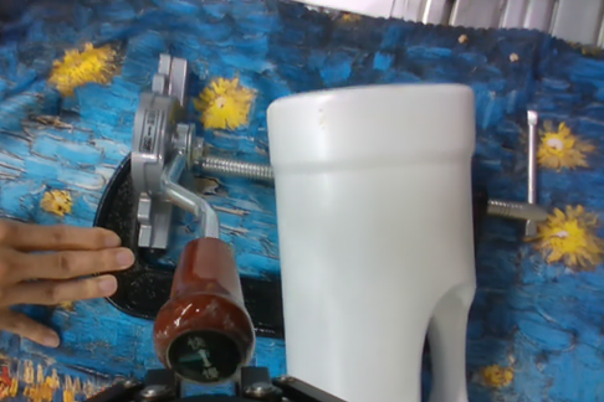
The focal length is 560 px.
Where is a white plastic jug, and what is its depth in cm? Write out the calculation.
Location: (378, 248)
Edge pixels: (281, 266), (473, 265)
Size in the image = sqrt((473 - 281)^2 + (266 - 265)^2) = 192 px
True size: about 12.0 cm
Distance from the camera = focal length * true size / size in the image = 560 * 12.0 / 192 = 35.0 cm
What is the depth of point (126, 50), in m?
0.458
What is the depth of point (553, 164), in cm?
44.1
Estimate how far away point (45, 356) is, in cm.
44.9
